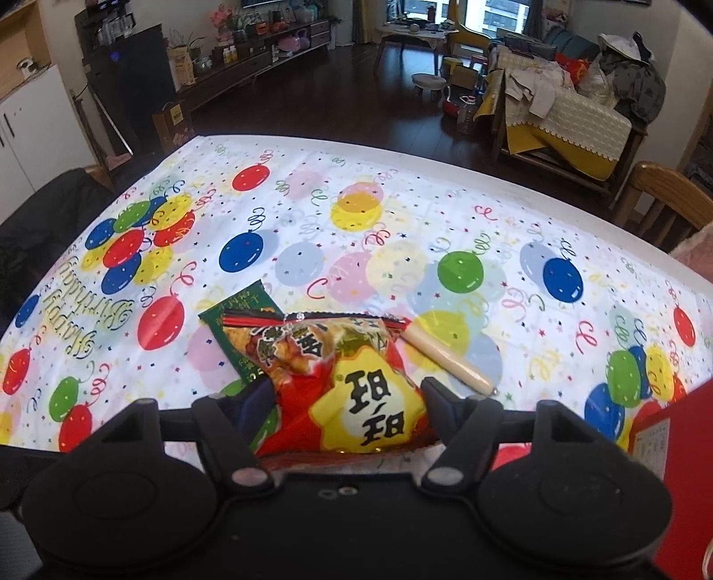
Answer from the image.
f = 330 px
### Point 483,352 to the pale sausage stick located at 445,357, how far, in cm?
~3.1 cm

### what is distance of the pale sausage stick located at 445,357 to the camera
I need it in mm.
~202 mm

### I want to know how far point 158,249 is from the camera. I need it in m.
~0.273 m

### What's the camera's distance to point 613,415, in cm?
~17.4 cm

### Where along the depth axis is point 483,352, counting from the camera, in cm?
~21.1 cm

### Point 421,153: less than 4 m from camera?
Yes

